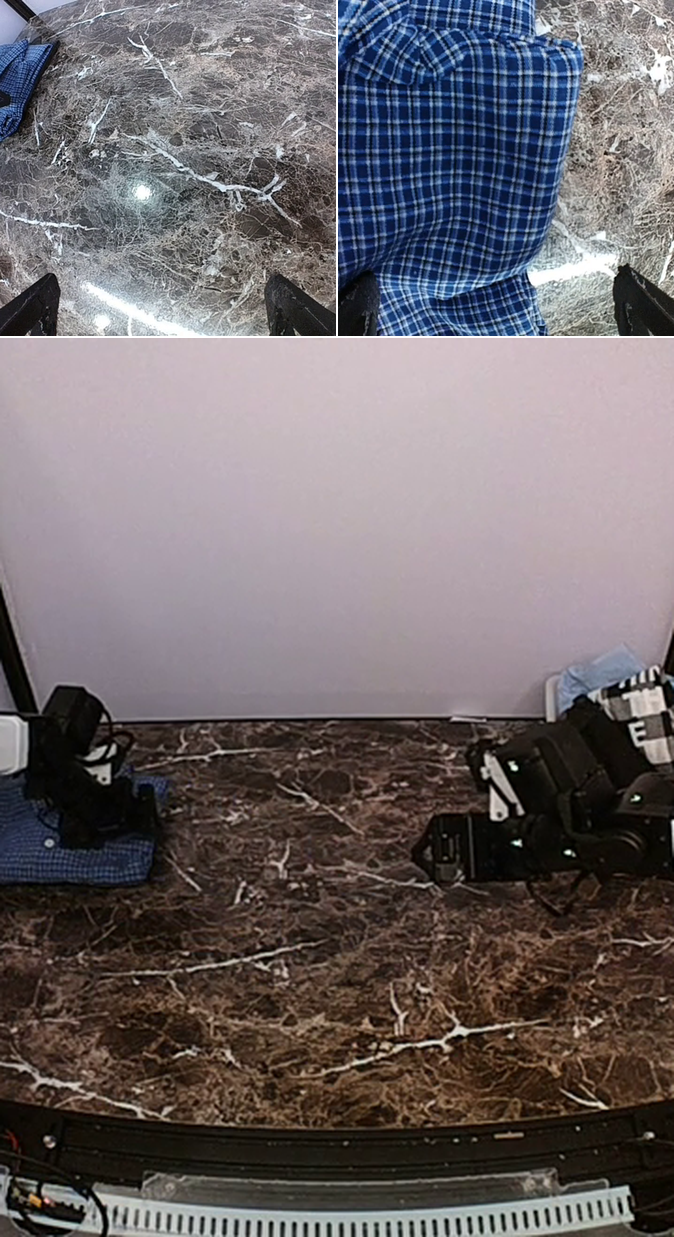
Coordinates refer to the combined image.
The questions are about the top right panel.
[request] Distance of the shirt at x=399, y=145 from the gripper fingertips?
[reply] roughly 6.1 centimetres
